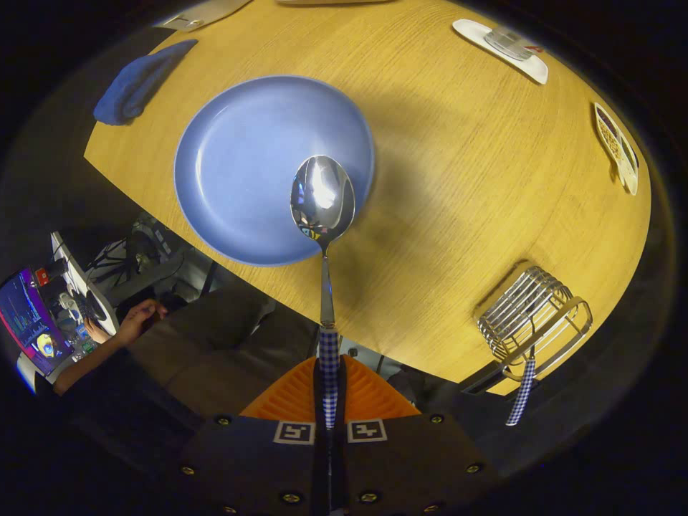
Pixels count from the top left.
Depth comparison between the spot at pixel (249, 360) and the spot at pixel (417, 299): which is farther?
spot at pixel (249, 360)
What depth does the camera see the spot at pixel (144, 332) at, in centimetres?
26.7
How much distance separates the camera from the spot at pixel (425, 342), in centimetres?
26.0
Work out how far the spot at pixel (274, 264) is from the camera's viewpoint. Report lengths in centimetres.
20.3
What's the range from the camera to the spot at pixel (519, 273), in centimetres?
19.9
I'd like the distance from the camera to the spot at pixel (529, 303). Report lengths in centimetres.
18.0
Now find how far the spot at pixel (519, 273) is from the spot at pixel (425, 342). Report lengths in centimetres.
14.5
